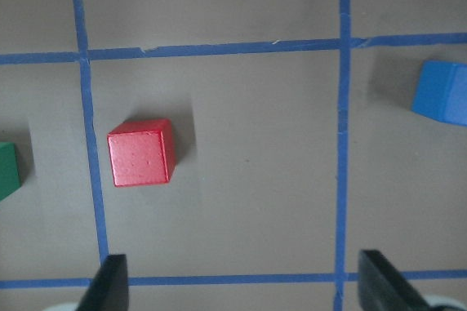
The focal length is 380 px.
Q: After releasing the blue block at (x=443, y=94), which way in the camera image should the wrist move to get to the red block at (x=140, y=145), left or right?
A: left
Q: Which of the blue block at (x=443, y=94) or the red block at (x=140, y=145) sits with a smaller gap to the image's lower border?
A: the red block
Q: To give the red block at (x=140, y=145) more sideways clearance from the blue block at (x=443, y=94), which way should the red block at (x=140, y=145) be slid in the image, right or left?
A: left
